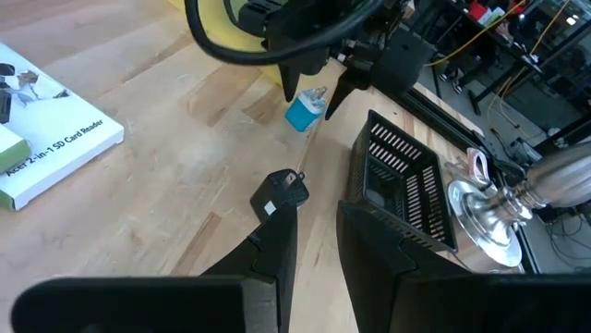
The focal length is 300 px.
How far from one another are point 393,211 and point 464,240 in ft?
0.301

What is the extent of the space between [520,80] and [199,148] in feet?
14.446

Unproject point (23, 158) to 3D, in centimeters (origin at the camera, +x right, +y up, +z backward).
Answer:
(-16.0, 0.3, -17.6)

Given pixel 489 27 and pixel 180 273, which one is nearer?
pixel 180 273

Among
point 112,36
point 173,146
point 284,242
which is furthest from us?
point 112,36

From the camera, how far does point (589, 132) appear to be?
3.176 meters

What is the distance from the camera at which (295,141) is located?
0.348m

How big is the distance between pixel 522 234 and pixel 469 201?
13.6 cm

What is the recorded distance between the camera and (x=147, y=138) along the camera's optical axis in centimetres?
25.1

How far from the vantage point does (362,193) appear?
272 millimetres

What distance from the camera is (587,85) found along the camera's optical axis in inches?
129.49

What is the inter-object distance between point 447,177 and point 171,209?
40.4 cm

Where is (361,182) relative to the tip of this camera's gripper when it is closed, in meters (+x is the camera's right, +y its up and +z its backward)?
(0.053, 0.001, -0.176)

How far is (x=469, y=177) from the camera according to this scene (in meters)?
0.458

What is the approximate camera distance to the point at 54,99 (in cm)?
21.2

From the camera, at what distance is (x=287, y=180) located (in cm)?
24.5

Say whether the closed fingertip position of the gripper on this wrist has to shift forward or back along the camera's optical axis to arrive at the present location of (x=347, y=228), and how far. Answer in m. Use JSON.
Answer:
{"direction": "back", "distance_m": 0.022}

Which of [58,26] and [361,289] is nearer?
[361,289]

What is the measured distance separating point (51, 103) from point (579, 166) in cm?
47.6

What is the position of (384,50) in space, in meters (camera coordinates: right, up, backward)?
(0.080, 0.101, -0.265)

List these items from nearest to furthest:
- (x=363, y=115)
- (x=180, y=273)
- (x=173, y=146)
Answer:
(x=180, y=273)
(x=173, y=146)
(x=363, y=115)

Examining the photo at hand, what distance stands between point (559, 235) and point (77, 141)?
143.81 inches

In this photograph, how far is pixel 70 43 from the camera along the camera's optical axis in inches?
10.64

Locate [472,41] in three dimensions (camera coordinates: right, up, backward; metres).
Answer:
(2.075, 1.430, -3.460)

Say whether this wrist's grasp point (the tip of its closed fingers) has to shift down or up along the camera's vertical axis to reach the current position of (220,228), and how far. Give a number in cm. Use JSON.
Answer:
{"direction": "down", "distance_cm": 3.1}

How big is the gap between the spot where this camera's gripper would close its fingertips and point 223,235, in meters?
0.145
